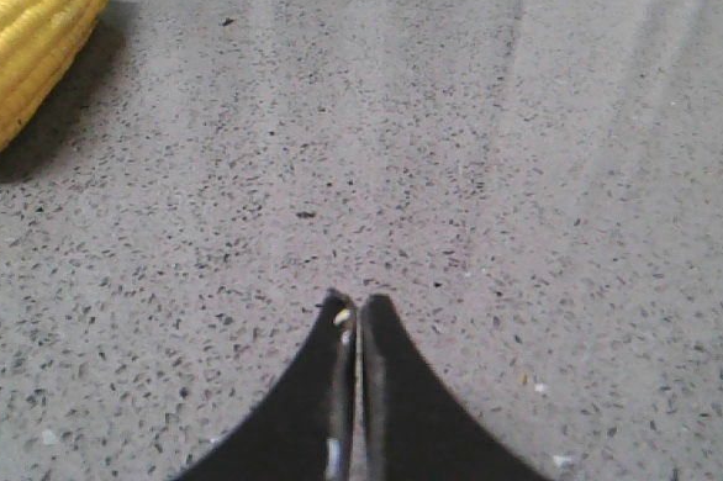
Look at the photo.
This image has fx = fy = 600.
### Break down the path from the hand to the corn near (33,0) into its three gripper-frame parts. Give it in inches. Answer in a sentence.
The end effector reaches the corn near (33,0) with its fingertips after moving 4.8 in left, 2.0 in up and 5.6 in forward.

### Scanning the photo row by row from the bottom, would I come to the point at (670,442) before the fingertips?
Yes.

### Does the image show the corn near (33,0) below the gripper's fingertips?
No.

